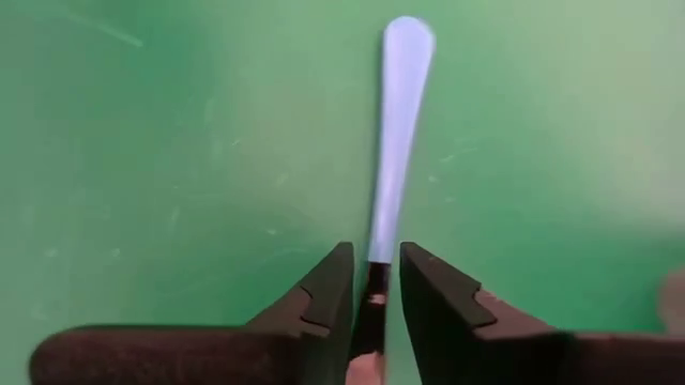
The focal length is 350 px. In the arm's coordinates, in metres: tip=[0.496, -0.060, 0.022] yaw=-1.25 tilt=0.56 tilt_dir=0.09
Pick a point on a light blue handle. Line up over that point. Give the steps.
Light blue handle: at (398, 128)
Where the gripper would land: (363, 253)
Gap right in the picture ≈ 0.015 m
Gap up in the picture ≈ 0.051 m
Picture right, in the arm's axes = (cos(yaw), sin(yaw)) = (cos(-1.25), sin(-1.25)) = (0.315, -0.949)
Picture up, in the arm's axes = (-sin(yaw), cos(yaw)) = (0.949, 0.315)
Move = gap right × picture right + gap up × picture up = 0.015 × (0.315, -0.949) + 0.051 × (0.949, 0.315) = (0.053, 0.002) m
Target = tip + move = (0.496, -0.060) + (0.053, 0.002) = (0.549, -0.058) m
Length of the move = √(0.053² + 0.002²) = 0.053 m
Already lined up (within 0.02 m)? 0.053 ≥ 0.02, so no
